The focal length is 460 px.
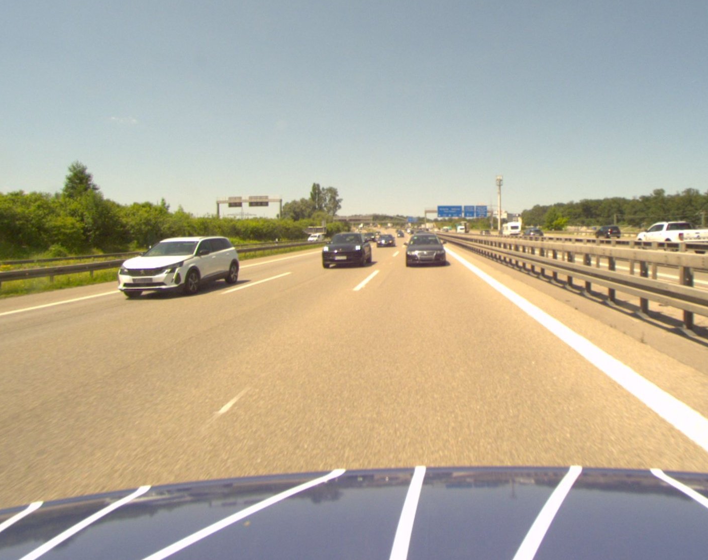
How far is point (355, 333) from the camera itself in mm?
7872

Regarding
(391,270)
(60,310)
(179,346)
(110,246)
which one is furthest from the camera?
(110,246)

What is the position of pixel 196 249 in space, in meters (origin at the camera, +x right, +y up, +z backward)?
(-4.69, 1.01, -15.13)

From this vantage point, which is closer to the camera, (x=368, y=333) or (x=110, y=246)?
(x=368, y=333)

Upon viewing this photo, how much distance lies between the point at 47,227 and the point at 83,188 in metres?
9.27

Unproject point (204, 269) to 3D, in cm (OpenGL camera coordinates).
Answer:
(-459, 40, -1560)

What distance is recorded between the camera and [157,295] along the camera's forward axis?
15127 millimetres

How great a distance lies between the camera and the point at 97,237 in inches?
2121

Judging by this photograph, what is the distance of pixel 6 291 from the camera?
16357 millimetres

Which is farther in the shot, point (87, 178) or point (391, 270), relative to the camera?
point (87, 178)

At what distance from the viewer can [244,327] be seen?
901 cm

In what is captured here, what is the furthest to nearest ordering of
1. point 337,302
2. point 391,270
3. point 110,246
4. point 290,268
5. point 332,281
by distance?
point 110,246
point 290,268
point 391,270
point 332,281
point 337,302

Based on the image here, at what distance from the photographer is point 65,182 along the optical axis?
5733cm

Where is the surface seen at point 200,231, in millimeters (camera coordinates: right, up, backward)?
(-20600, 6961, -67631)

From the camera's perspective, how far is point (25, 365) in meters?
7.35

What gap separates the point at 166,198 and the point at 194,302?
6166cm

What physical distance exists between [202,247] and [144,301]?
2.19 metres

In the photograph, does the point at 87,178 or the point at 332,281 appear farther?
the point at 87,178

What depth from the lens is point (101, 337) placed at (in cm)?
907

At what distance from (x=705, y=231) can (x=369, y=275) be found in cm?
1582

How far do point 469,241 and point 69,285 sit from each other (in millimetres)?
23171

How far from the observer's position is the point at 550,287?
39.4ft

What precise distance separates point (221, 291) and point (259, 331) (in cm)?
715
